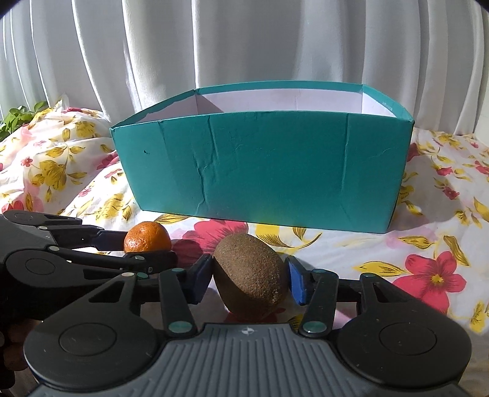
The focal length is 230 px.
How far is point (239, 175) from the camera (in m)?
0.19
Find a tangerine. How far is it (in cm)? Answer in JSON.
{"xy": [146, 236], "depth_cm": 17.4}
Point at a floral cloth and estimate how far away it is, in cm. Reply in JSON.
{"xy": [433, 253], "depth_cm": 15.5}
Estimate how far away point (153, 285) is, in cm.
8.4
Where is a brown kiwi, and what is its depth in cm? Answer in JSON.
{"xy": [250, 273], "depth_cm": 11.4}
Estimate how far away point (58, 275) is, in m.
0.08
